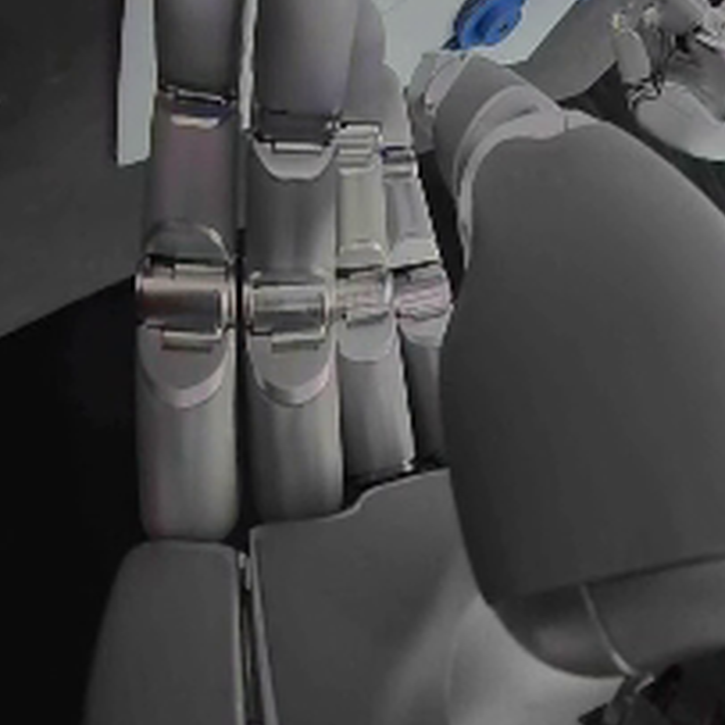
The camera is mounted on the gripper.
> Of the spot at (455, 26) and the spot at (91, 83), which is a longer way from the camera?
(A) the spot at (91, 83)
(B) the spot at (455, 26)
B
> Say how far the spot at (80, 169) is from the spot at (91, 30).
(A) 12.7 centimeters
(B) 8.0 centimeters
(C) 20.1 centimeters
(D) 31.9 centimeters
B
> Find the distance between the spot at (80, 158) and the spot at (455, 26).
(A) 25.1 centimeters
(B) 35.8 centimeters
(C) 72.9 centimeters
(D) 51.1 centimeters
A
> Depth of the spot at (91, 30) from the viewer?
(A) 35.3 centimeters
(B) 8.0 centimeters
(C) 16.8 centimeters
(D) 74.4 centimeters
C
